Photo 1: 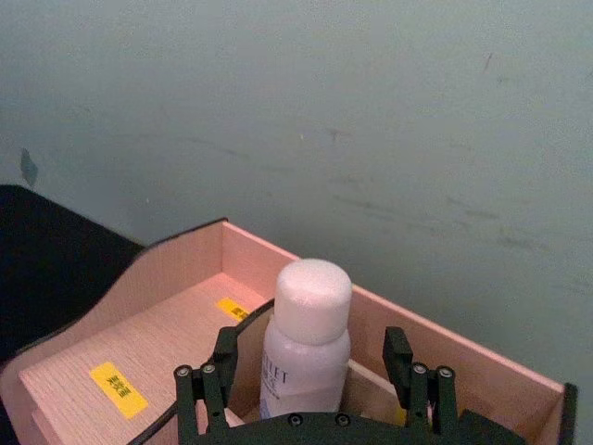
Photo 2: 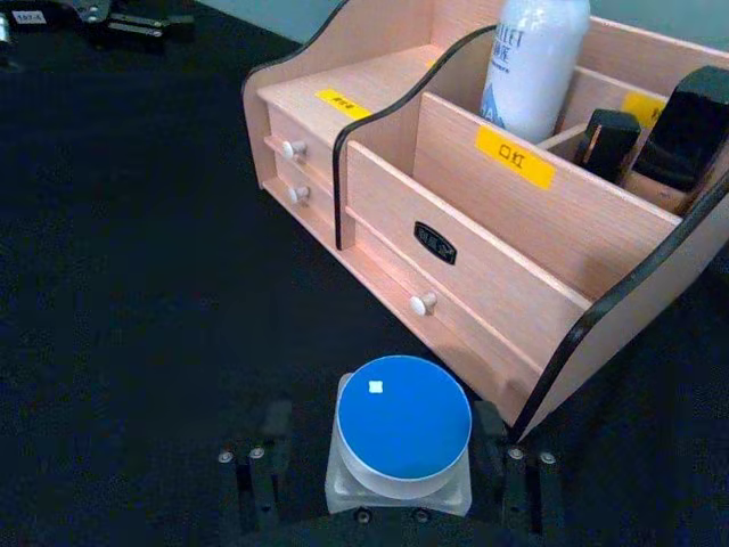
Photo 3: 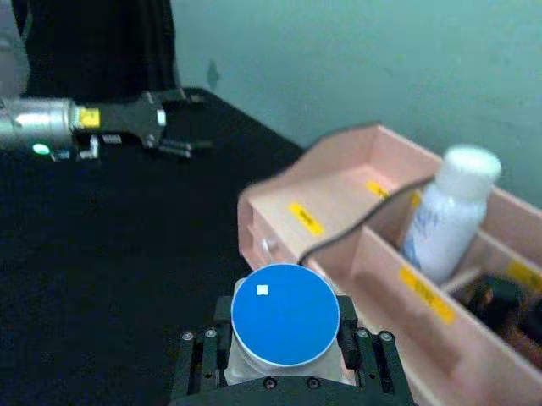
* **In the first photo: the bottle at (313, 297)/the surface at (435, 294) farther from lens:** the surface at (435, 294)
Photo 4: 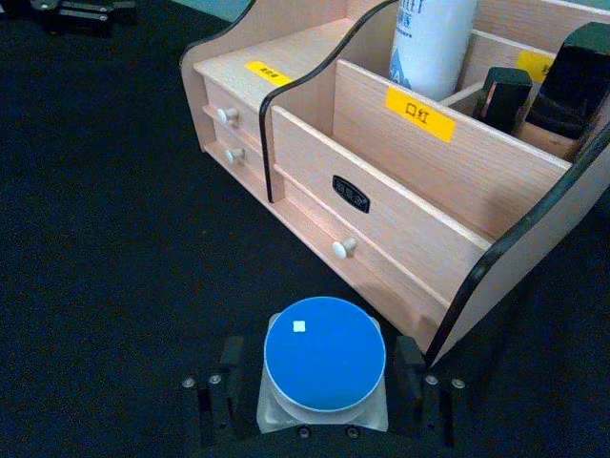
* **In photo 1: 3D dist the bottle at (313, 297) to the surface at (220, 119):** 11.2 inches
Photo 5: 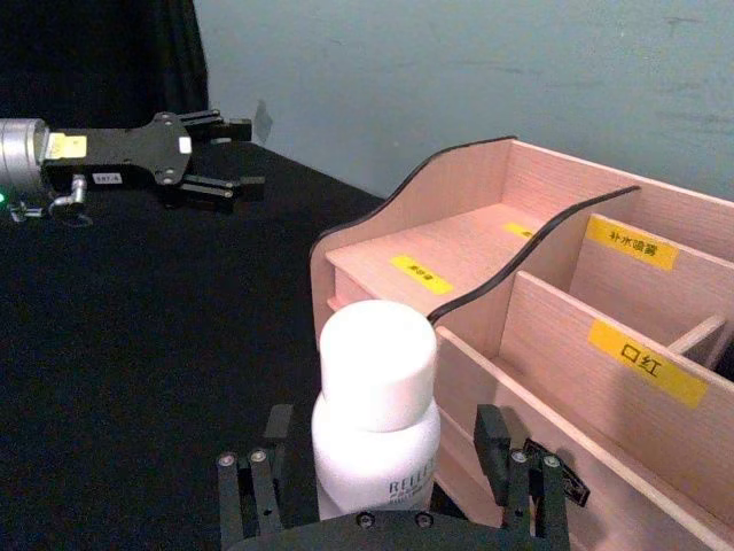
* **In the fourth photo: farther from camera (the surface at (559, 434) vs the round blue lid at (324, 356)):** the surface at (559, 434)
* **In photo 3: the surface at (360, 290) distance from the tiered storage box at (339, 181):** 5.3 inches
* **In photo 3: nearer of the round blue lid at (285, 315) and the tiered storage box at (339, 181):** the round blue lid
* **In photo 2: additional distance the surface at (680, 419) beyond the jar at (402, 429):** 2.4 inches
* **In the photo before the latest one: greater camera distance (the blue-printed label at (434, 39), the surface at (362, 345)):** the blue-printed label at (434, 39)
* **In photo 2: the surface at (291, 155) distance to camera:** 12.2 inches
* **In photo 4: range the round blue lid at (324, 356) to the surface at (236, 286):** 4.4 inches
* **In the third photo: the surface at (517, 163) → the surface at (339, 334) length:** 12.9 inches
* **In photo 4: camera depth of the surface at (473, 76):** 9.7 inches
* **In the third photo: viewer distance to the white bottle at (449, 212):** 9.1 inches
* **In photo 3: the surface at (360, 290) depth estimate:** 12.3 inches
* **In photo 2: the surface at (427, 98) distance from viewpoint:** 10.6 inches
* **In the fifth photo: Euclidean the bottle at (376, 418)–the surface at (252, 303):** 11.4 inches
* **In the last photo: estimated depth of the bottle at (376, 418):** 5.1 inches
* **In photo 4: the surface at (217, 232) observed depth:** 11.5 inches
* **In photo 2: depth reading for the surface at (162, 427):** 9.1 inches
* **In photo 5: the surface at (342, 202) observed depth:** 23.7 inches
